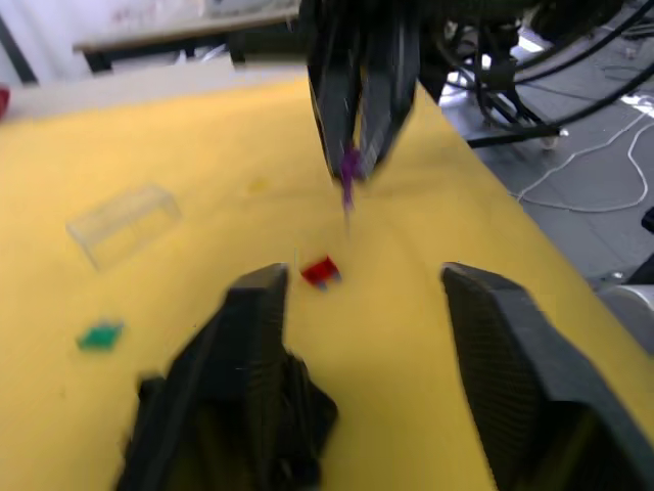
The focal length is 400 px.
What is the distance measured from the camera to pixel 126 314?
0.770 feet

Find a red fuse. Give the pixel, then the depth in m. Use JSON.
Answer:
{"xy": [320, 271], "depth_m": 0.232}

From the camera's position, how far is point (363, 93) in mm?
126

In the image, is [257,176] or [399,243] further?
[257,176]

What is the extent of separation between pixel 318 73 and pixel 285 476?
143 millimetres

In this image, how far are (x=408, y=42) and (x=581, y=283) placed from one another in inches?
6.15

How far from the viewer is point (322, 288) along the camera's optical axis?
22.5 centimetres

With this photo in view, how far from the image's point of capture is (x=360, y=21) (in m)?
0.138

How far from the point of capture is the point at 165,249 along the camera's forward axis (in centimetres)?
27.7

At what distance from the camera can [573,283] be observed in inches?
8.04

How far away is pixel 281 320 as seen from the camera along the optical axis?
8.7 centimetres

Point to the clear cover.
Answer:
[123,217]

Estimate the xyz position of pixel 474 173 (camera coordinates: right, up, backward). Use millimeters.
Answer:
(110, 50, -290)

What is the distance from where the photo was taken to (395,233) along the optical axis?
25.0cm

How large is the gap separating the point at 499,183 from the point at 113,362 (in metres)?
0.266

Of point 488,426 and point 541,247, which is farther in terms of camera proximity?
point 541,247

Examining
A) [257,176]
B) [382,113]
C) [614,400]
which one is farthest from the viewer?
[257,176]

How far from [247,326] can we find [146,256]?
233 mm

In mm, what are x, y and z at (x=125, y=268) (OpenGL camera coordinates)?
(-134, -18, -266)
